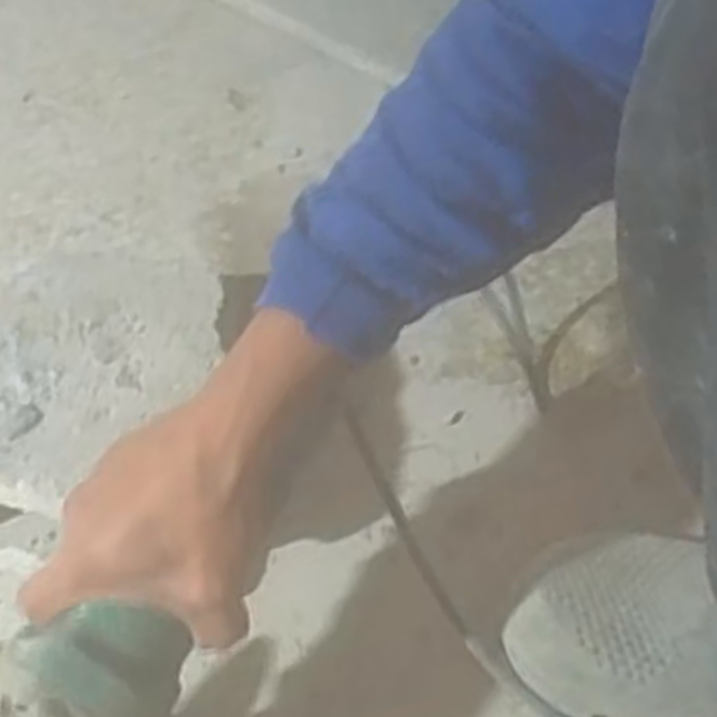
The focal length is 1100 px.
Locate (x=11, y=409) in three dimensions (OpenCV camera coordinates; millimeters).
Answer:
(-199, 28, 635)

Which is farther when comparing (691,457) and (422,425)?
(422,425)

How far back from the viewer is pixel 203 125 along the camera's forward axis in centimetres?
100.5

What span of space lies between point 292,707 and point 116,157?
0.54 m

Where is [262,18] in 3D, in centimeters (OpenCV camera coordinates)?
(-10.0, -35.7, 112.8)

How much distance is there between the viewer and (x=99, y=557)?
47.2cm

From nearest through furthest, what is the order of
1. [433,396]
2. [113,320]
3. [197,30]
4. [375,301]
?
1. [375,301]
2. [113,320]
3. [433,396]
4. [197,30]

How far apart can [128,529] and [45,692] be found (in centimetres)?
7.1

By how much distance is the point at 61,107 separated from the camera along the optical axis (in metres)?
1.03

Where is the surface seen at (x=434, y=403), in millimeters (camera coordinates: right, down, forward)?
(53, 30, 758)

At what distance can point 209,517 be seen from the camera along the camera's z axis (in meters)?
0.46

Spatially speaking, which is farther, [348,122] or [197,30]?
[197,30]

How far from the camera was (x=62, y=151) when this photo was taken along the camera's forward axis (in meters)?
0.98

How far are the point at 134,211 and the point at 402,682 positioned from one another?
474 millimetres

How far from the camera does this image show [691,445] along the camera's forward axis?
45.1cm

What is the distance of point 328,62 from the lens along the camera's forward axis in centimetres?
106.5

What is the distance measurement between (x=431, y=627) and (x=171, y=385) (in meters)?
0.20

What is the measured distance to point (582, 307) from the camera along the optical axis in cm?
81.5

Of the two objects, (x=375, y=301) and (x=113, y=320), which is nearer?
(x=375, y=301)

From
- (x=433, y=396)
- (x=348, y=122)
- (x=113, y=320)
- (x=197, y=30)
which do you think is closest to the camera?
(x=113, y=320)

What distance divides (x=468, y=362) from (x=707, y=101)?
0.49 metres

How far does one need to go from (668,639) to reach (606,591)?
1.65 inches

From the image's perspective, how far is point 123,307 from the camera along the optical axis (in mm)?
692
